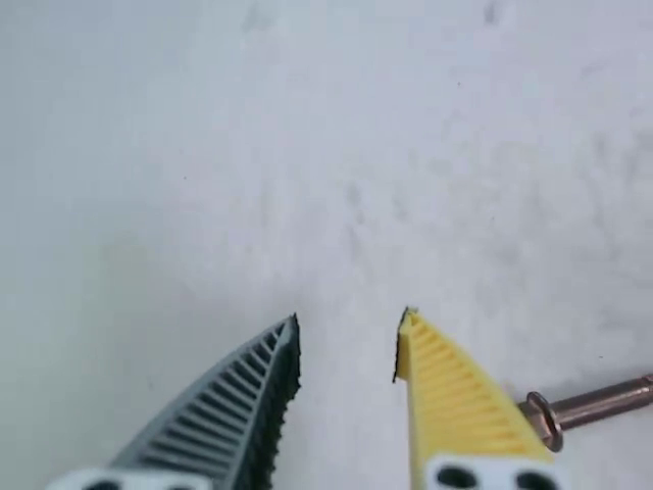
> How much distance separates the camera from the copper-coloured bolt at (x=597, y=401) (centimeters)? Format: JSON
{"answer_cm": 15.5}
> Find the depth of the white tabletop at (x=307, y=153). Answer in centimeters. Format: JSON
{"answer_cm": 22.3}
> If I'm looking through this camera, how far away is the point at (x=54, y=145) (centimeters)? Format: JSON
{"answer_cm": 24.6}
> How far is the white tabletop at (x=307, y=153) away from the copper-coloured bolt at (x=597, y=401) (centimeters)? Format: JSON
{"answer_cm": 15.5}
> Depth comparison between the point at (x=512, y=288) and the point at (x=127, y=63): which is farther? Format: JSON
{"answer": "point at (x=127, y=63)"}
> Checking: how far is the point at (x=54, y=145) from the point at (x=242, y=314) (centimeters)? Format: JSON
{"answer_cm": 14.6}
